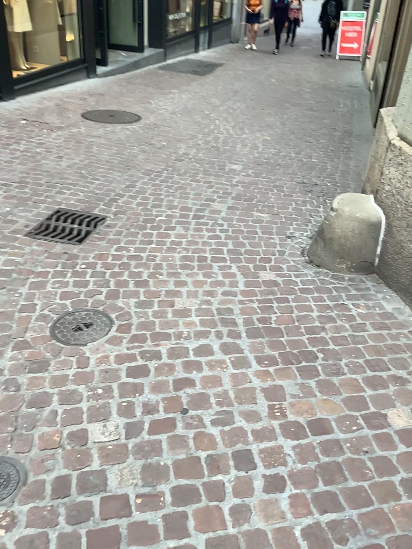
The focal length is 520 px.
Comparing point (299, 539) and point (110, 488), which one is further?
point (110, 488)

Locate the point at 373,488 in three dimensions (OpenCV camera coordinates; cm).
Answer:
(56, 71, 175)

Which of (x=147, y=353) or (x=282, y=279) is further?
(x=282, y=279)

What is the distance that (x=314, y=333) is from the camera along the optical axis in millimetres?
2519

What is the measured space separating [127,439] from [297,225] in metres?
2.24

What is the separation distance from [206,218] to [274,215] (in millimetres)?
519

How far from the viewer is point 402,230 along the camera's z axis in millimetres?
2762

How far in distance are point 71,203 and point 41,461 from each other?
245 cm

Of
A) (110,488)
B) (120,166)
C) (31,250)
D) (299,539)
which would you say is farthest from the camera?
(120,166)

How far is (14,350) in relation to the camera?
2351 millimetres

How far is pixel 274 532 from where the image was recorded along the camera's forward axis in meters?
1.60

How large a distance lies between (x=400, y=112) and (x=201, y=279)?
141 cm

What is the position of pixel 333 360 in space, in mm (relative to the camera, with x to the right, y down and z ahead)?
(572, 384, 2339)

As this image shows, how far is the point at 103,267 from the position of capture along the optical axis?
3.07 meters

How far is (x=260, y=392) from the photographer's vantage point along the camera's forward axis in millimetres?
2150

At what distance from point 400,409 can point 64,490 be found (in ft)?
4.22

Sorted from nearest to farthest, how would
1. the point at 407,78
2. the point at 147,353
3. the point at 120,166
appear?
the point at 147,353
the point at 407,78
the point at 120,166

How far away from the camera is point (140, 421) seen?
1.99m

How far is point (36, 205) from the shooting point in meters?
3.83

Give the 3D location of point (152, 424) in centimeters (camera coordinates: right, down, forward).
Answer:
(-20, 56, 198)

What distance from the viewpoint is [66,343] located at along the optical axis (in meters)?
2.41

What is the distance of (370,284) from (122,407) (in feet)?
5.24

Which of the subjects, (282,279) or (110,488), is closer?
(110,488)
